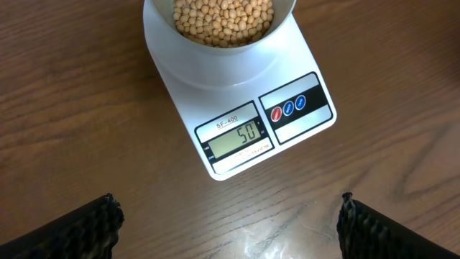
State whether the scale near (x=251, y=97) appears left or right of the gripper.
right
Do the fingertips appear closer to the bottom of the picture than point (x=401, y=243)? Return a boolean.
false
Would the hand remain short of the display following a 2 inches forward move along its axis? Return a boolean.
true
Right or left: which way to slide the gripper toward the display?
right
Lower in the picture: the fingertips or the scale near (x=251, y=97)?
the fingertips
